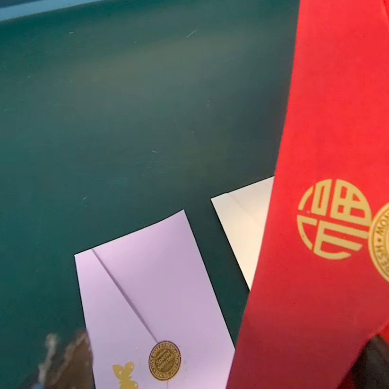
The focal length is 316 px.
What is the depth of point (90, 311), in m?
0.269
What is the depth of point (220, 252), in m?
0.294
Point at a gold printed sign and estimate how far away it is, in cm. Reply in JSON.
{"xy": [334, 219], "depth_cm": 10.3}
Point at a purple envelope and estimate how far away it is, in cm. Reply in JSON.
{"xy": [152, 296], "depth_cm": 27.5}
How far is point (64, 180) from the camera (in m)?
0.334
